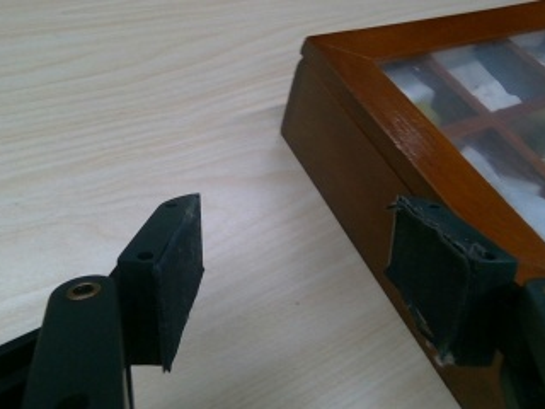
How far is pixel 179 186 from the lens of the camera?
182 mm

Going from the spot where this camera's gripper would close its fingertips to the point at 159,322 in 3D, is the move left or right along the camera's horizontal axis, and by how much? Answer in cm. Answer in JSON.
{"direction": "left", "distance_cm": 3.0}

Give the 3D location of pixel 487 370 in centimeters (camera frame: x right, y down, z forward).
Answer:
(6.4, 5.0, 11.1)

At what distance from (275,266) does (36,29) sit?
214 millimetres

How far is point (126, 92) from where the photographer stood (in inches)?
8.33

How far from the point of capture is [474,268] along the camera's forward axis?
70 millimetres

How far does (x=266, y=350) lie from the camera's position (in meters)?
0.14

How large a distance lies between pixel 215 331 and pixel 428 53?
16.8cm

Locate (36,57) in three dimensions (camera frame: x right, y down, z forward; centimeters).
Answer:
(-14.0, -8.7, 21.6)

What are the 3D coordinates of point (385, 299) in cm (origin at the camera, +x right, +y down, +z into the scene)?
(5.1, 4.2, 16.6)

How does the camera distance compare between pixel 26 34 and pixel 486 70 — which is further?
pixel 26 34

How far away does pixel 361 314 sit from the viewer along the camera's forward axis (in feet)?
0.53

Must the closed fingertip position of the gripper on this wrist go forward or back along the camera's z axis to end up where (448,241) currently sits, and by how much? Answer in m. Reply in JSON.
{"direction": "back", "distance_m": 0.036}

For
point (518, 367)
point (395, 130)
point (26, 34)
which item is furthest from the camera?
point (26, 34)

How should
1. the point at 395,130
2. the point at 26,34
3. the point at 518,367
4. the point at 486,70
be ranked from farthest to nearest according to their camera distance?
1. the point at 26,34
2. the point at 486,70
3. the point at 395,130
4. the point at 518,367

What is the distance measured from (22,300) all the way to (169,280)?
0.10m

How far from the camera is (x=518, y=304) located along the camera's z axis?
0.221 ft

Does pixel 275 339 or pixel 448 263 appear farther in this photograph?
pixel 275 339

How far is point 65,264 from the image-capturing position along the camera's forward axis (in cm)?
15.0

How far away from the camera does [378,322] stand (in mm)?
159

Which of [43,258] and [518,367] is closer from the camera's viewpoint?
[518,367]

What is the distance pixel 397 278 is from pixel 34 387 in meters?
0.08

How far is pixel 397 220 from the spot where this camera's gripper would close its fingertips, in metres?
0.03

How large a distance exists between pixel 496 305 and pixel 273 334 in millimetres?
94

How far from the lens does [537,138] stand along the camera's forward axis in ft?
0.55

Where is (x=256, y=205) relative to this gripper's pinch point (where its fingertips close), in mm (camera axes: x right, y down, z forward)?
(-16, -7, 69)

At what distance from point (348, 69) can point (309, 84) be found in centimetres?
2.0
